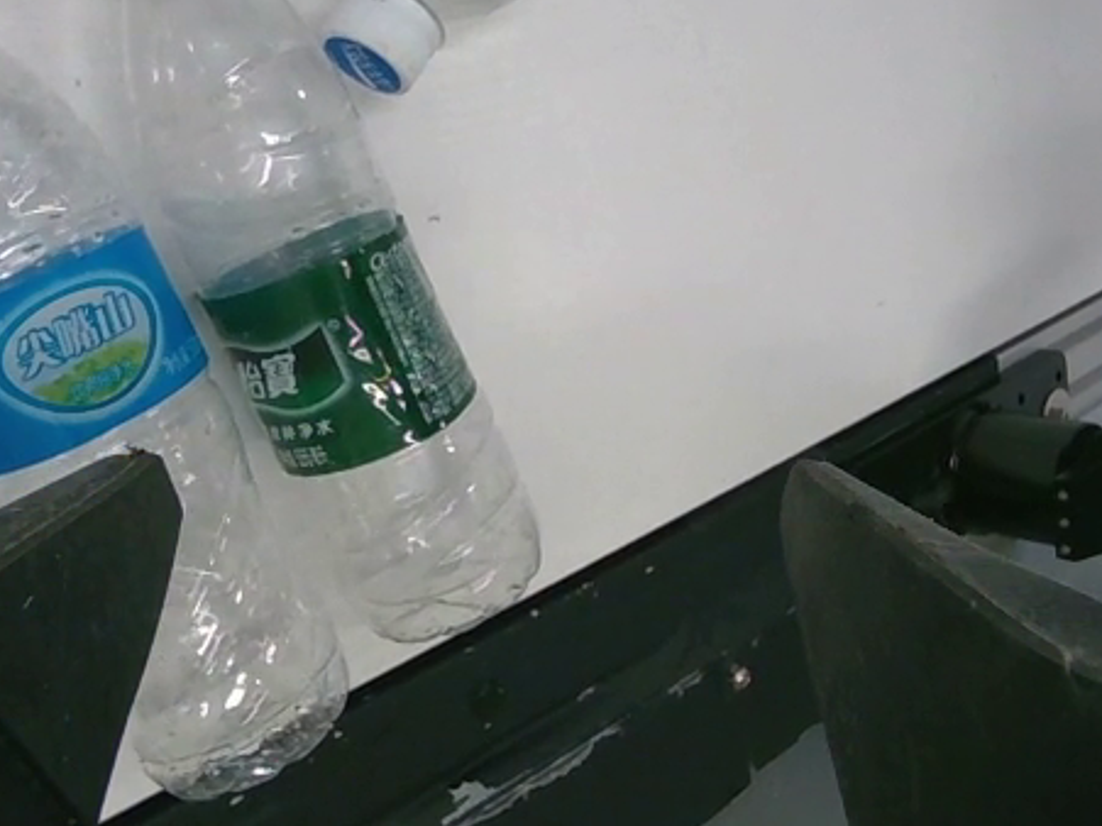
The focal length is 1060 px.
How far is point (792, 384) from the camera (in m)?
0.474
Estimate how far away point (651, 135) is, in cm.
41.1
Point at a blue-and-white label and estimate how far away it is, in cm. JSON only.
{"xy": [64, 348], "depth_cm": 23.7}
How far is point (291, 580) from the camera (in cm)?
28.6
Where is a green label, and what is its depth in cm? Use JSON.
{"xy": [331, 323], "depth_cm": 27.7}
